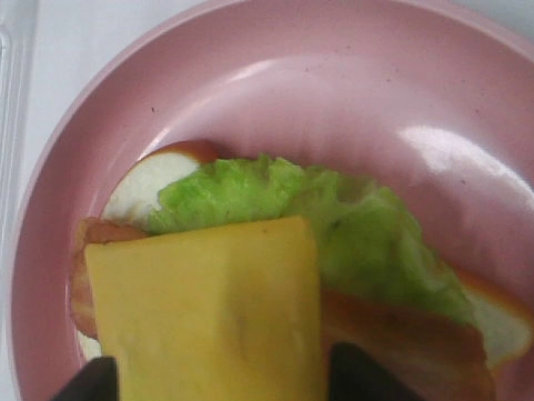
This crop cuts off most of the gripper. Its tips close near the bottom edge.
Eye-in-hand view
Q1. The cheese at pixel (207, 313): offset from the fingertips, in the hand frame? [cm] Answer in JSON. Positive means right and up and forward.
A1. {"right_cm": -0.1, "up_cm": 0.7, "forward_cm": 2.3}

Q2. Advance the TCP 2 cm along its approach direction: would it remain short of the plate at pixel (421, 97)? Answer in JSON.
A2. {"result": true}

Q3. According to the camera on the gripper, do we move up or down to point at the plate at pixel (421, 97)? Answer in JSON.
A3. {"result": "up"}

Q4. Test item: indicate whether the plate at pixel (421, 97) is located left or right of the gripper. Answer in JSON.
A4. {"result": "right"}

